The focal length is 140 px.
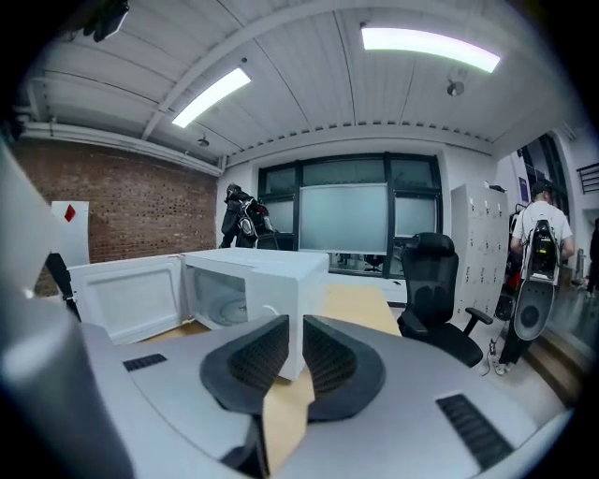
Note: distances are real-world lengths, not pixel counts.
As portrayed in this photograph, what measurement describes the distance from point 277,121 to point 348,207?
189.6 centimetres

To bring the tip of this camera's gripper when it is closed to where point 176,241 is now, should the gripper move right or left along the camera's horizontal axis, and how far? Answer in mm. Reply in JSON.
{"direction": "left", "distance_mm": 2397}

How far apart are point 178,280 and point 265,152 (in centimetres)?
290.2

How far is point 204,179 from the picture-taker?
281.8 cm

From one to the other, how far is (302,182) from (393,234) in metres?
1.98

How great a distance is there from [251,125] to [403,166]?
2.74 m

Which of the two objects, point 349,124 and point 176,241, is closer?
point 349,124

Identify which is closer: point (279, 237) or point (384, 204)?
point (384, 204)

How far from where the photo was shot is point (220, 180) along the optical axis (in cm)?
312.3

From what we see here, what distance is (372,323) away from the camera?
0.48 meters

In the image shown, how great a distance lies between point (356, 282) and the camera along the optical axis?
88.92 inches

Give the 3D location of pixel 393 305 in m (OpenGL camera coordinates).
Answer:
(1.519, -0.949, -1.899)

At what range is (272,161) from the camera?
2699 millimetres

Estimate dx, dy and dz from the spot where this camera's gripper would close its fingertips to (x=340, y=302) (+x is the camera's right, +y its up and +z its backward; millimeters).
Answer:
(222, -233, -559)

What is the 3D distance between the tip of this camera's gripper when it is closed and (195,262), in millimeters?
330

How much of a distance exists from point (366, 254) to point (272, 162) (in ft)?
8.55

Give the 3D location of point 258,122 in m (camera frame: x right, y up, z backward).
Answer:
(-0.612, 1.981, -1.841)

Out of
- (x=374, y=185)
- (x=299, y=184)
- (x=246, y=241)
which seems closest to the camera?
(x=246, y=241)

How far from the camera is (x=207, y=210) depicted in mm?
3012

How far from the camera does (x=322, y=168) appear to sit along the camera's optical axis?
8.614ft

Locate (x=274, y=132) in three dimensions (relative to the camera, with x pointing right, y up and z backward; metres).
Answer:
(-0.392, 1.997, -2.130)

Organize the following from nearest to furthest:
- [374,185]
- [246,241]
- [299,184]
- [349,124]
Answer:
[246,241] < [349,124] < [374,185] < [299,184]

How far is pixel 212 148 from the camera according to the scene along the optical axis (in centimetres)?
240.9

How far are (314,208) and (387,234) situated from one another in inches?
55.37

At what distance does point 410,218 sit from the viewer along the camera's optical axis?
2049 mm

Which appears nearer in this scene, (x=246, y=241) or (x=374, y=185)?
(x=246, y=241)

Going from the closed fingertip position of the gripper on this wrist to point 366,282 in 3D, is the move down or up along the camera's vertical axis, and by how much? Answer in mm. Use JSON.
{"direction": "down", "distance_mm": 563}
